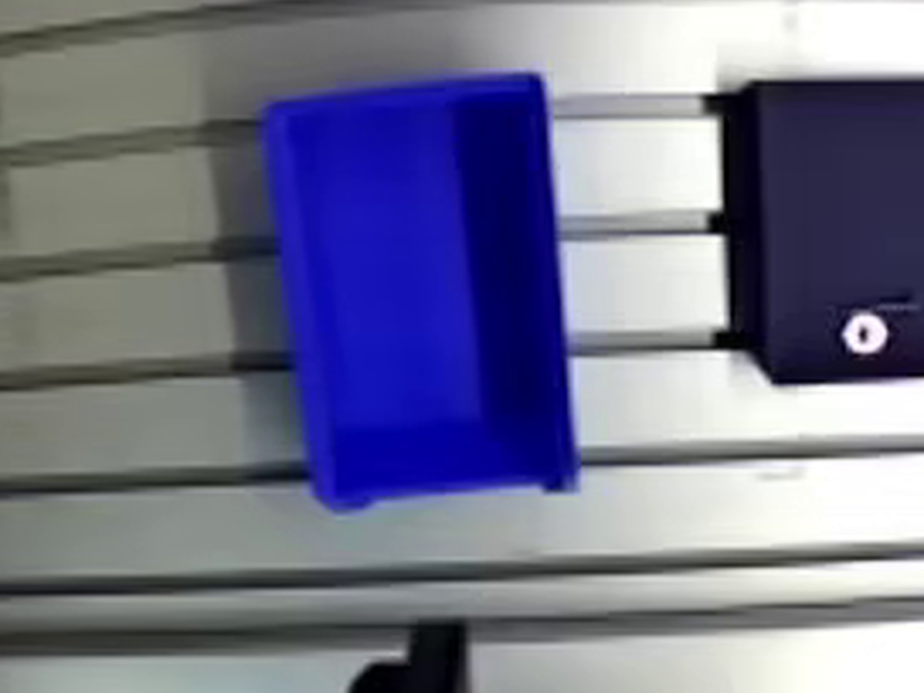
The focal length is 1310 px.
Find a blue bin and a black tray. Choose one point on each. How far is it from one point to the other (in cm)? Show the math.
Blue bin: at (416, 287), depth: about 54.0 cm
Black tray: at (823, 164), depth: about 52.3 cm
Gap across the image: about 17.7 cm
Depth gap = 54.0 - 52.3 = 1.7 cm
Straight-line distance = sqrt(gap across the image^2 + depth gap^2) = sqrt(17.7^2 + 1.7^2) = 17.8 cm
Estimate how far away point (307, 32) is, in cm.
50.9
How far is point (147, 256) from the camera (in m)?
0.541
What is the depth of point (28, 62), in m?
0.508
